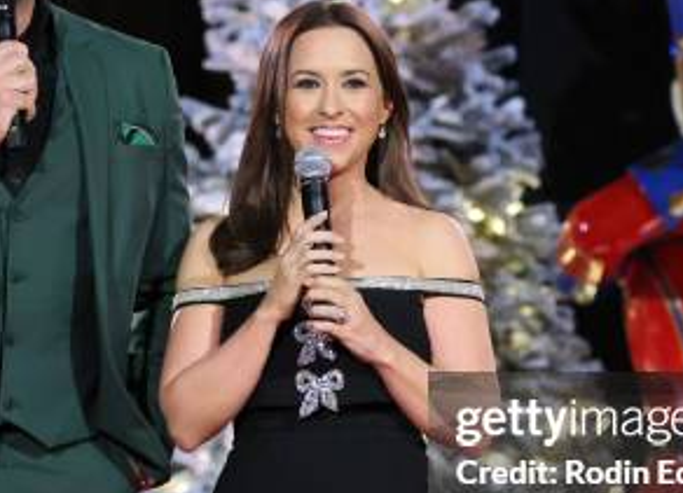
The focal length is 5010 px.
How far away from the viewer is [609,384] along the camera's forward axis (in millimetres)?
6147

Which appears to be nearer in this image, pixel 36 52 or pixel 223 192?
pixel 36 52

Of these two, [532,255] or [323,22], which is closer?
[323,22]

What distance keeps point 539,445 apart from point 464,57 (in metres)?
8.63

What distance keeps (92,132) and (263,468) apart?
1.61ft

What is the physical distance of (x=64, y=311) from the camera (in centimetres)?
634

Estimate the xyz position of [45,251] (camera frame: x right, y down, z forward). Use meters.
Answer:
(-0.37, 0.01, 6.33)

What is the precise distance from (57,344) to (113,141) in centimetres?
33

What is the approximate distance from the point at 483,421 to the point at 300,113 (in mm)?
607

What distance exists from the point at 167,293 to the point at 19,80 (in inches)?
38.4

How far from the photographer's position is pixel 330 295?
619 centimetres

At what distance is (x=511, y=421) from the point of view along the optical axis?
617cm

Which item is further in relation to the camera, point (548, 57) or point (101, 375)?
point (548, 57)

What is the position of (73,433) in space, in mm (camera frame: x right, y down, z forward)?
(-332, 232, 6211)

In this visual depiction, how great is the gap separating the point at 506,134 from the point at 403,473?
28.2 feet

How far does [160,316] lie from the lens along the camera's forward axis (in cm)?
685

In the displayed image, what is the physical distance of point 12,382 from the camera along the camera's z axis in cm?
623

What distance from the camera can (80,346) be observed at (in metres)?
6.34

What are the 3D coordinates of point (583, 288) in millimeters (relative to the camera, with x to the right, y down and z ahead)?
(604, 105, 12513)

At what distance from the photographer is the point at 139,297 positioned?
686 centimetres

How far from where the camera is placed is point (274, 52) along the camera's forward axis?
677 cm
